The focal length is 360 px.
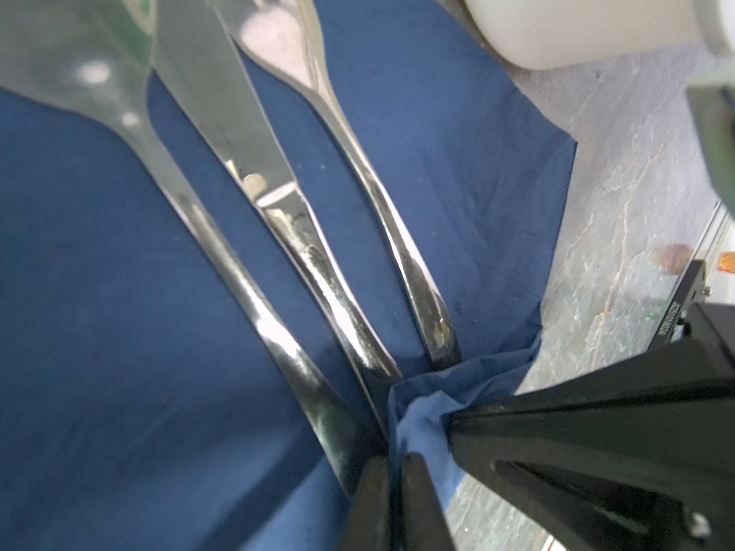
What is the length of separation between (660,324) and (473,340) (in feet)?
0.89

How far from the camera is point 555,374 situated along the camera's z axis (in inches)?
7.56

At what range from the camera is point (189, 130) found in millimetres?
75

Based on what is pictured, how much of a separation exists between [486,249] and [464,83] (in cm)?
5.6

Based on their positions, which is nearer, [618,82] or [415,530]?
[415,530]

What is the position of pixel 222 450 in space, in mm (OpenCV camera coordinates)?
(-34, 39, 87)

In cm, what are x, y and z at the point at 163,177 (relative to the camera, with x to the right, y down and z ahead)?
(-3.9, -1.8, 7.2)

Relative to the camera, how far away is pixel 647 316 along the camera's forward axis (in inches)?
10.93

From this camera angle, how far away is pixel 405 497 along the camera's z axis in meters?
0.08

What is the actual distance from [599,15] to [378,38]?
0.190 feet

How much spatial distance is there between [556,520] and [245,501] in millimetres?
91

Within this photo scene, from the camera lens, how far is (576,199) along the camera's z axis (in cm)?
18.0

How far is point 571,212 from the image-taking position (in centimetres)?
17.8

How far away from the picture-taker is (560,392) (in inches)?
4.18

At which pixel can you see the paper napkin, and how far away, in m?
(37, 301), 0.065 m

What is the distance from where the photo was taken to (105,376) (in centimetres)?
7.2
